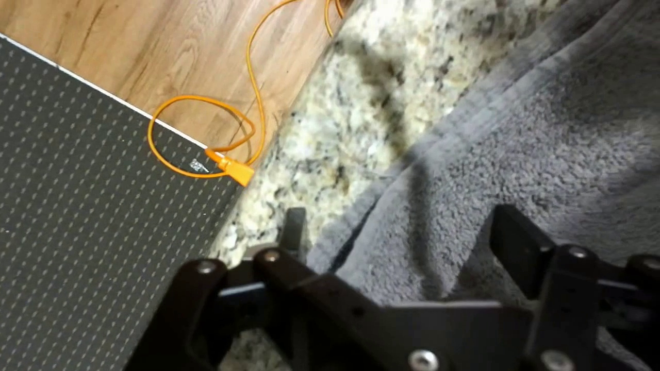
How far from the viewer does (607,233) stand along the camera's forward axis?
0.164 meters

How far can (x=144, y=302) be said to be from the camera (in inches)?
39.38

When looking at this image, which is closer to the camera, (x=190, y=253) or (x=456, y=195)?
(x=456, y=195)

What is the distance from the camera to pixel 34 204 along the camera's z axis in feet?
3.013

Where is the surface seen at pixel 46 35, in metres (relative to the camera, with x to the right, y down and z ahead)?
(-0.651, -0.345, 0.862)

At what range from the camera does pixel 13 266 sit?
933 millimetres

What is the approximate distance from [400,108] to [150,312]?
3.465 ft

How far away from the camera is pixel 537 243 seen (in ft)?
0.435

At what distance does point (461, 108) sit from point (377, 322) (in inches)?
4.34

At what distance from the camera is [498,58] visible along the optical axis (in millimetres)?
164

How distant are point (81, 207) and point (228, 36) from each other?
0.556 meters

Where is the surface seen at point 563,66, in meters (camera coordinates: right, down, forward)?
(0.096, -0.050, 0.158)

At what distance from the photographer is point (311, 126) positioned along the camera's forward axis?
15.6 cm

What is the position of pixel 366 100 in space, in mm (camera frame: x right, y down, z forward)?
(14, -36, 158)

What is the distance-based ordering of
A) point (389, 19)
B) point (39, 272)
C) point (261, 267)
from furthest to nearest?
point (39, 272) > point (389, 19) > point (261, 267)

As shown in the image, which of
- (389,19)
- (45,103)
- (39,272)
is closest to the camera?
(389,19)

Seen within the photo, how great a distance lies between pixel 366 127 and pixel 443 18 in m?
0.055

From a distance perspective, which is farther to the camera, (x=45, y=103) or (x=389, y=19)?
(x=45, y=103)

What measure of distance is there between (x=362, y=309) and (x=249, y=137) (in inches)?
36.30

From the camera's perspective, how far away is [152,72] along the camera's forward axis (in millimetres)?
907

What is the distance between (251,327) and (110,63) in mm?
979

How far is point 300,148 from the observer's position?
0.514 feet

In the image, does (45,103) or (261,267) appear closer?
(261,267)
